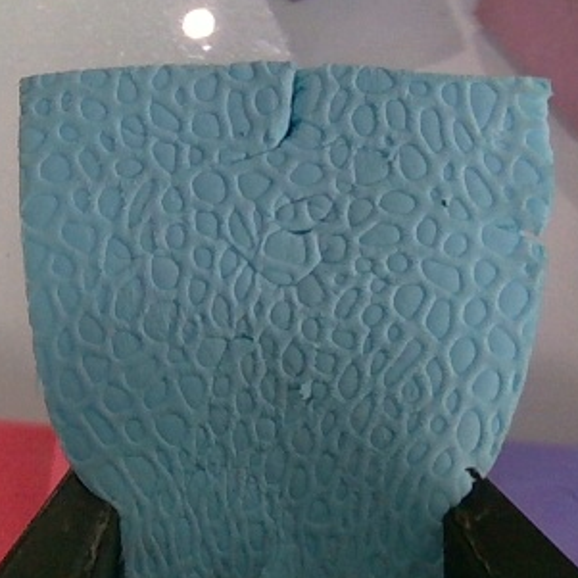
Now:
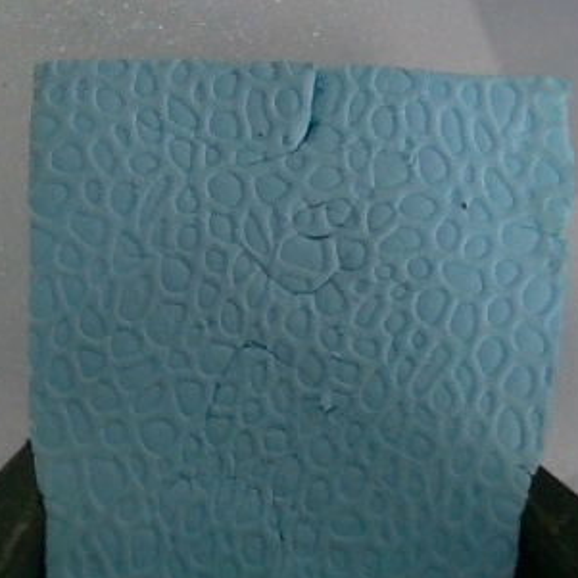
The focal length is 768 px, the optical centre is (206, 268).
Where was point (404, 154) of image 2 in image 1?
moved
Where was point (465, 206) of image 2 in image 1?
moved
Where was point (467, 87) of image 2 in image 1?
moved
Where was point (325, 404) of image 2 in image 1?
moved
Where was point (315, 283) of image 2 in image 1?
moved
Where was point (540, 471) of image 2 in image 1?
on the gripper
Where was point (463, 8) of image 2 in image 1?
[261, 12]
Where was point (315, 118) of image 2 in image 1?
moved
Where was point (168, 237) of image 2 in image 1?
moved
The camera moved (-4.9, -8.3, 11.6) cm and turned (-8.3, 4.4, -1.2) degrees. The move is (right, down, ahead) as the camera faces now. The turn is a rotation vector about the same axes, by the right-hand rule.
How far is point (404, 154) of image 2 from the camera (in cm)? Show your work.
Same point in image 1: it moved, so can't triangulate
Depth ≈ 8.0 cm
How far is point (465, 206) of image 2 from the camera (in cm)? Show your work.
Same point in image 1: it moved, so can't triangulate
Depth ≈ 7.9 cm
